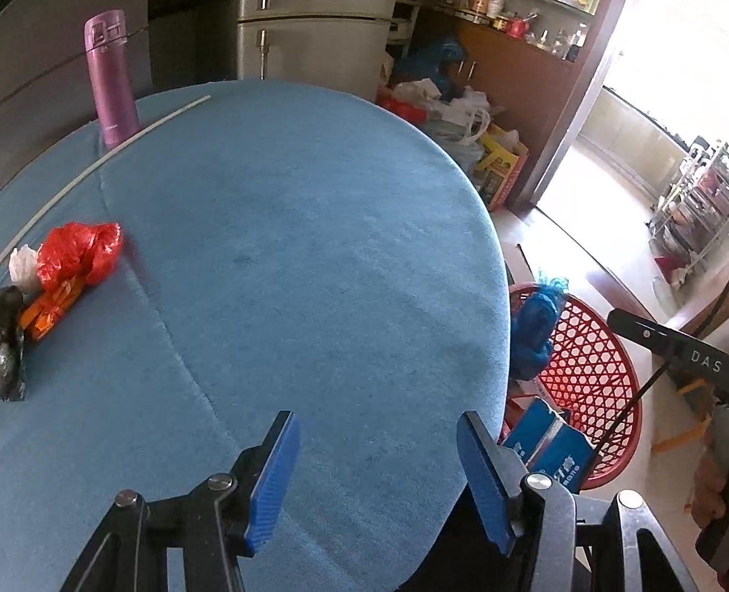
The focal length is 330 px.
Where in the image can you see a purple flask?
(110, 76)

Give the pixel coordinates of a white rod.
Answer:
(86, 177)

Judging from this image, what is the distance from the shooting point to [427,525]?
0.502 feet

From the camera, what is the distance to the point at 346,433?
0.182m

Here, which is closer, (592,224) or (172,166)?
(172,166)

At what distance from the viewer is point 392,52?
131.1cm

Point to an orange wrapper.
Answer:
[50,308]

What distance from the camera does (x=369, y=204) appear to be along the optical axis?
12.42 inches

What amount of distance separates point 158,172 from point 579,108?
5.172 ft

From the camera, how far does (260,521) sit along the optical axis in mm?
65

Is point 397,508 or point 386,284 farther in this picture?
point 386,284

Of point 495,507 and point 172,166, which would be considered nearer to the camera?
point 495,507

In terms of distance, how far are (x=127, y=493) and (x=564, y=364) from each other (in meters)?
0.487

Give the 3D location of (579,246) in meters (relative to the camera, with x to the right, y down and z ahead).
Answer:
(1.096, -0.288, 1.443)

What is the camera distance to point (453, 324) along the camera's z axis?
24.2 cm

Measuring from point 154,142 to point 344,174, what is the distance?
295 mm

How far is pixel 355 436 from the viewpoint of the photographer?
0.182 metres

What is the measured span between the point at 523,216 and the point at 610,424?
138.0 cm

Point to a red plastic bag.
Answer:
(77, 254)

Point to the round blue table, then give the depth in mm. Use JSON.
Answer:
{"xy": [280, 265], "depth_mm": 253}

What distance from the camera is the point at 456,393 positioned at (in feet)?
0.682

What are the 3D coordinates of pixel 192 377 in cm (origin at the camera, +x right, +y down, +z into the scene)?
(-11.1, 4.9, 18.8)
